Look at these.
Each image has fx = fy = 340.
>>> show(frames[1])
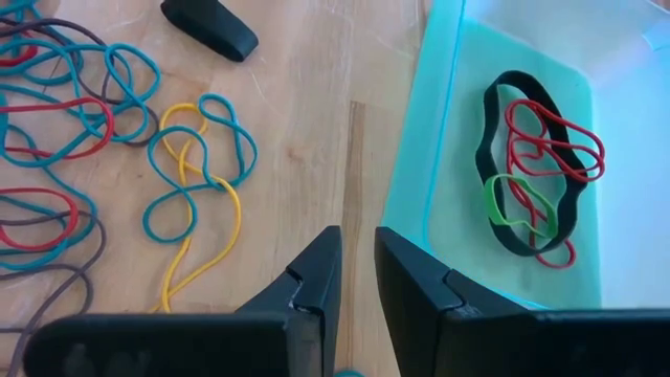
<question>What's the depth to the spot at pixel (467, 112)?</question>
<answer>253 millimetres.</answer>
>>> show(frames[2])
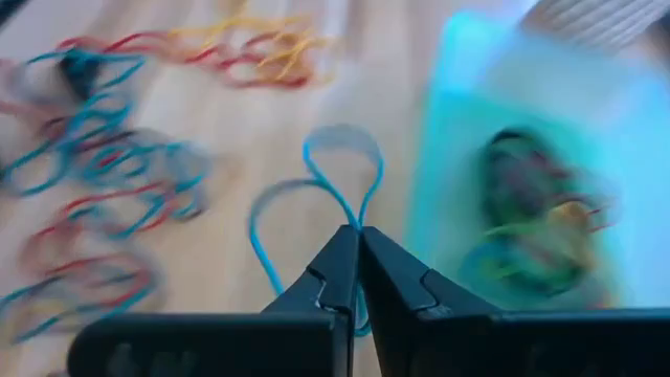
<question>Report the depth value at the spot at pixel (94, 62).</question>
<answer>274 millimetres.</answer>
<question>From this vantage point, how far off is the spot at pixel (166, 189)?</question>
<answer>231 millimetres.</answer>
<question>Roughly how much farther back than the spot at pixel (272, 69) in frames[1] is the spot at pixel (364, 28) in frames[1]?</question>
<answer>35 millimetres.</answer>
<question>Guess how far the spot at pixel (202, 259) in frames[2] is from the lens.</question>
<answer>211 millimetres.</answer>
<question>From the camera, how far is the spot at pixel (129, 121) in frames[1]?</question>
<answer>181 millimetres.</answer>
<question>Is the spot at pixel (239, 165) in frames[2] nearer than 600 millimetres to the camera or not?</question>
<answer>Yep.</answer>
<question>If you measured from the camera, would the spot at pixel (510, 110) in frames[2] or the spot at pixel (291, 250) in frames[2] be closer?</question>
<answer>The spot at pixel (291, 250) in frames[2].</answer>
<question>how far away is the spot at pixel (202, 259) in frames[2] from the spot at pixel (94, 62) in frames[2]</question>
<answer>195 millimetres.</answer>
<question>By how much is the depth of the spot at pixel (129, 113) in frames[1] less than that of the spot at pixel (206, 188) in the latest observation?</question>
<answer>55 millimetres.</answer>
